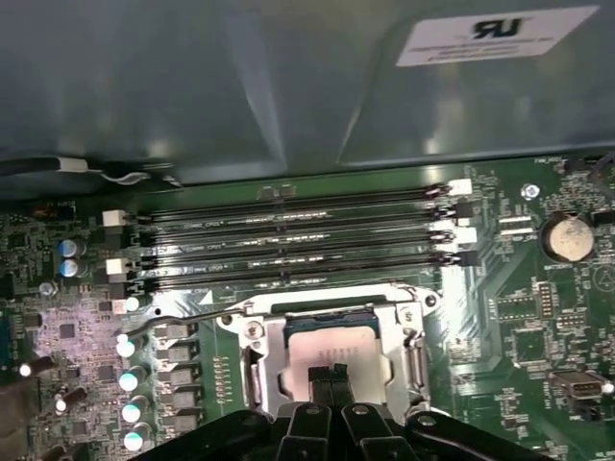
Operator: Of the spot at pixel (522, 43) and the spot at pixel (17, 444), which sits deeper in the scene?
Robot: The spot at pixel (17, 444)
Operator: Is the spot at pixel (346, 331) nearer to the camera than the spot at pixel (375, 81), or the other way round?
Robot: The spot at pixel (375, 81)
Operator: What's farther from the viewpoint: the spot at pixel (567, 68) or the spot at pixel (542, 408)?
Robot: The spot at pixel (542, 408)
